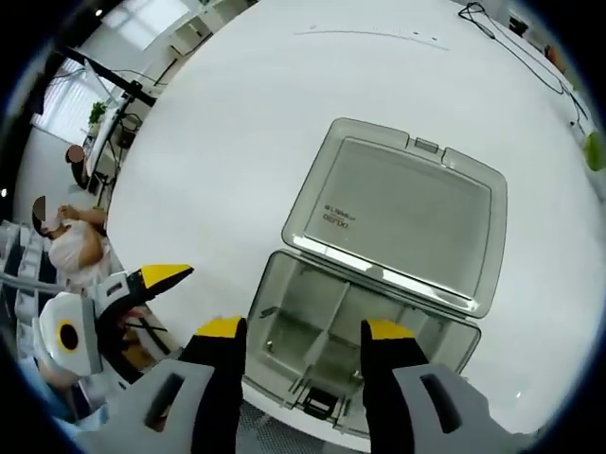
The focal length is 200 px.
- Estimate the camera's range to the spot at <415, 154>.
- About 13.3 cm.
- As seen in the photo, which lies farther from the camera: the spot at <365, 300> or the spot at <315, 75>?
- The spot at <315, 75>.
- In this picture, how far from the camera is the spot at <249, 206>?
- About 20.2 cm.
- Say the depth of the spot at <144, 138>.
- About 36.0 cm.
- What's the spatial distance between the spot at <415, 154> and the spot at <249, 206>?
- About 16.4 cm.
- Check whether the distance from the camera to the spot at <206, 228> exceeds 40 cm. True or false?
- False.
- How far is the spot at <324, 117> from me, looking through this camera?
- About 19.1 cm.
